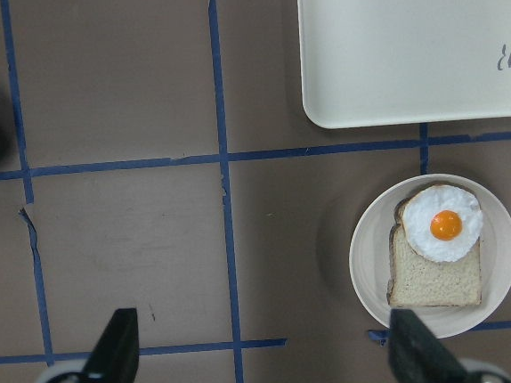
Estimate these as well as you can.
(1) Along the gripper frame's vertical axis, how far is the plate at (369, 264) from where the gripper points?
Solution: Down by 0.095 meters
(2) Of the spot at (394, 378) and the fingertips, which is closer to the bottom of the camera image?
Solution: The spot at (394, 378)
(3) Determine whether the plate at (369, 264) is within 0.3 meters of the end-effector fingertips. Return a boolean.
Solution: False
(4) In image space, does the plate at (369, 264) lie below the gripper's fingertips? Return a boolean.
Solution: False
